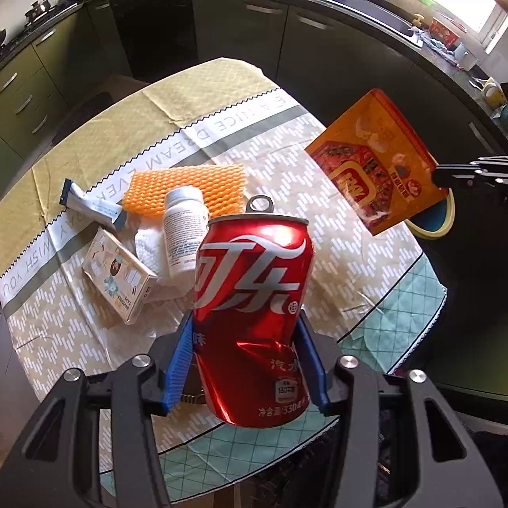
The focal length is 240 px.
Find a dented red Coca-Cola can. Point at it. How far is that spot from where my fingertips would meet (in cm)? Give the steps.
Where the fingertips would meet: pixel (243, 319), depth ~ 13.1 cm
Dented red Coca-Cola can: pixel (253, 309), depth ~ 9.7 cm
Ahead = object depth - fingertip depth = 9.7 - 13.1 = -3.4 cm
Right of the fingertips ~ 0.4 cm
Down from the fingertips ~ -1.3 cm
Total distance = sqrt(ahead**2 + right**2 + down**2) = sqrt((-3.4)**2 + 0.4**2 + (-1.3)**2) = 3.7 cm
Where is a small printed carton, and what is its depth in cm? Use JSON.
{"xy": [118, 278], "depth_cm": 22.1}
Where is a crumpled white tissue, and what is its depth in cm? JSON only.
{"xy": [149, 246], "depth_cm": 23.1}
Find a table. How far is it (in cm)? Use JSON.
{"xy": [376, 270], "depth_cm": 27.0}
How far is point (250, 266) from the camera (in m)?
0.096
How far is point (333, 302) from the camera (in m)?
0.259
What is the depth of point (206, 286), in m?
0.102
